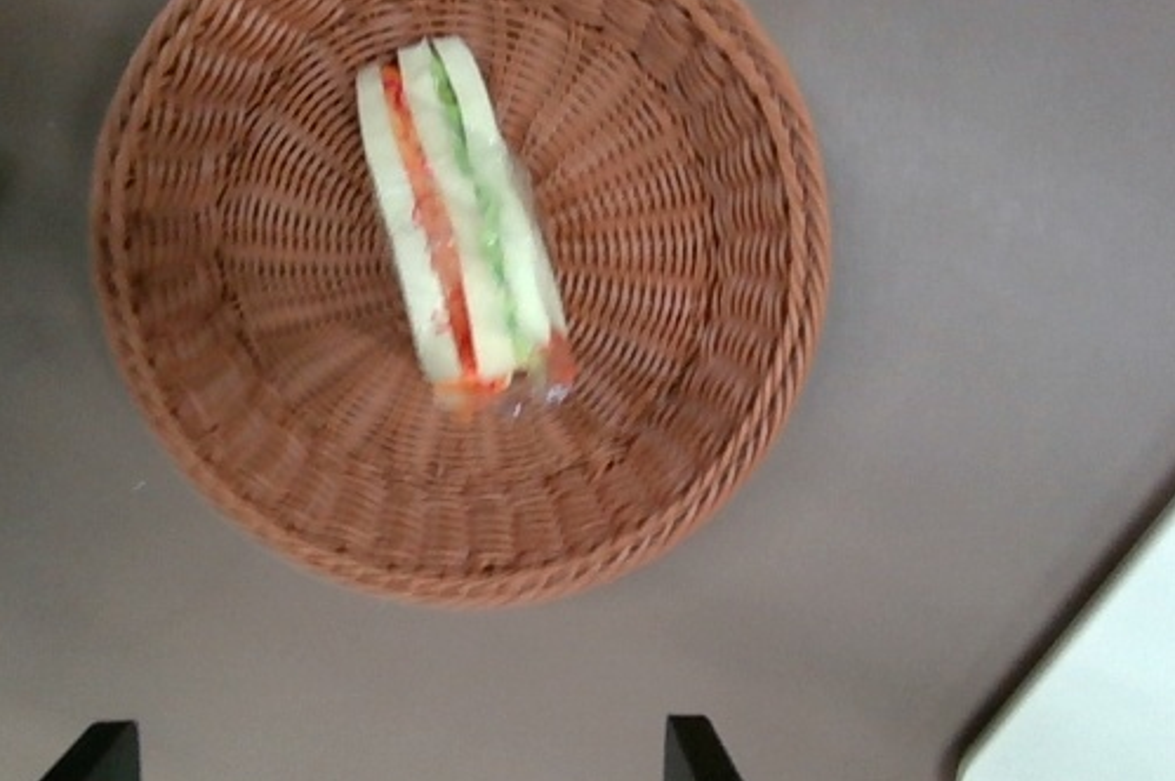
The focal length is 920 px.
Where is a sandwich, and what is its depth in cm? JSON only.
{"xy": [460, 222], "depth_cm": 31.3}
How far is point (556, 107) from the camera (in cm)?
37.9
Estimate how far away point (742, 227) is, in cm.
38.2
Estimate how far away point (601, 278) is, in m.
0.398
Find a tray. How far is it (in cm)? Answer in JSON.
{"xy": [1162, 735], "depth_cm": 47.2}
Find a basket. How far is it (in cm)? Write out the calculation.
Position in the image: (196, 382)
Endpoints: (174, 452), (753, 19)
Apparent size = sqrt((753 - 174)^2 + (452 - 19)^2) = 723 px
Actual size ≈ 28.9 cm
Distance = focal length * actual size / apparent size = 920 * 28.9 / 723 = 36.8 cm
